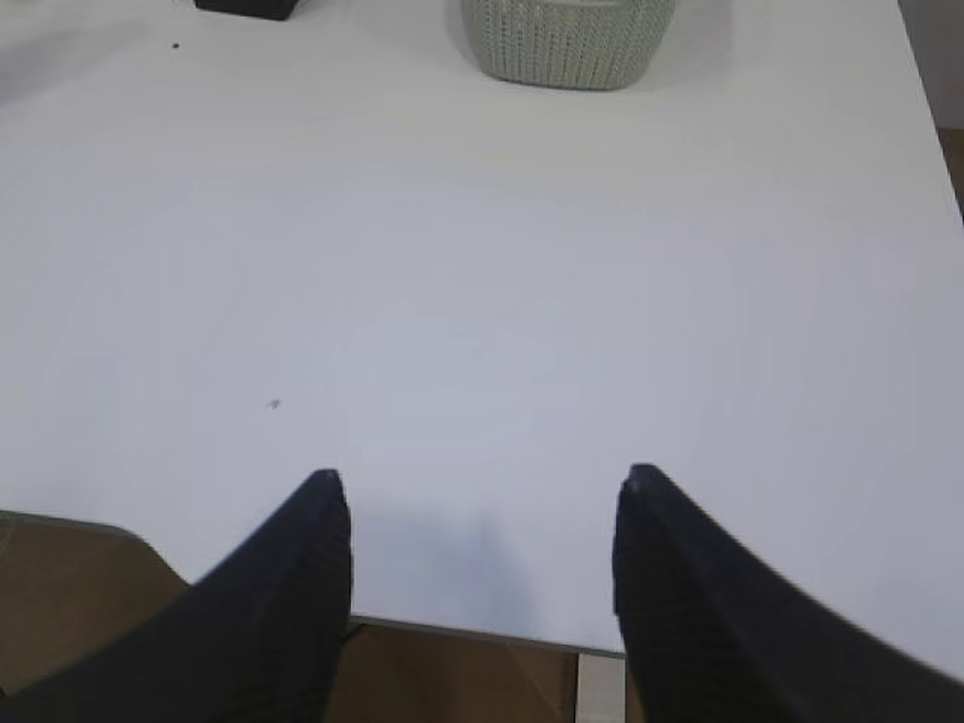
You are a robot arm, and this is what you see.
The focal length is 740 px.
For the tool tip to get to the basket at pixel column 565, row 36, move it 2.5 inches right, 1.9 inches up and 16.1 inches forward.
